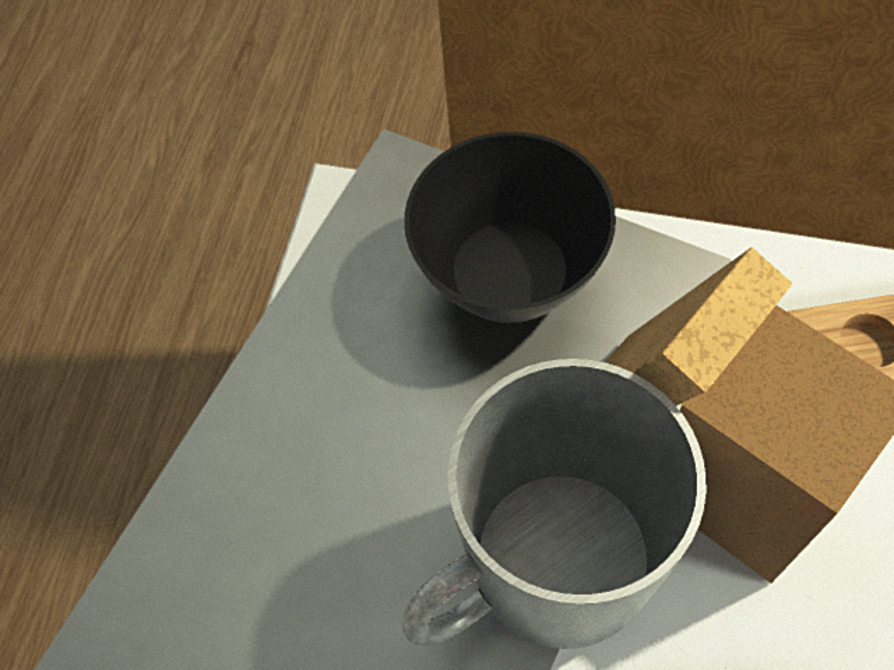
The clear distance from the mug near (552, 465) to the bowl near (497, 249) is 6 cm.
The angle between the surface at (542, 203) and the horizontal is 66 degrees.
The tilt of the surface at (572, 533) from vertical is 90 degrees.
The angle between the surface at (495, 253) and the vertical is 90 degrees.
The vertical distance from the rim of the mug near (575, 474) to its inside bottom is 11 cm.
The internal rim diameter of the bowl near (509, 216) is 10 cm.
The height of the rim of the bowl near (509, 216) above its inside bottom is 5 cm.
